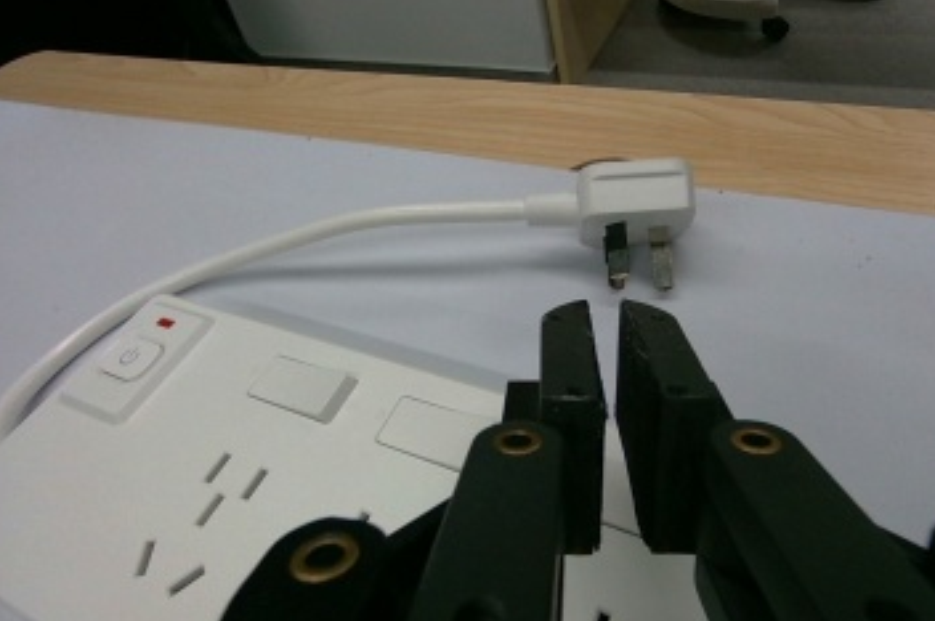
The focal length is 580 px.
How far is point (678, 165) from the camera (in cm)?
17.4
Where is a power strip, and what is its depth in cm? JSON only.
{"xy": [224, 433], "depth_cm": 14.9}
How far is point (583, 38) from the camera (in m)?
1.49
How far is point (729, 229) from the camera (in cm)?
20.5
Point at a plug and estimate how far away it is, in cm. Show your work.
Pixel: (636, 192)
Opposite edges: (580, 225), (689, 225)
Apparent size = 689 - 580 = 109 px
Physical size ~ 3.5 cm
Distance = focal length * physical size / apparent size = 580 * 3.5 / 109 = 18.6 cm
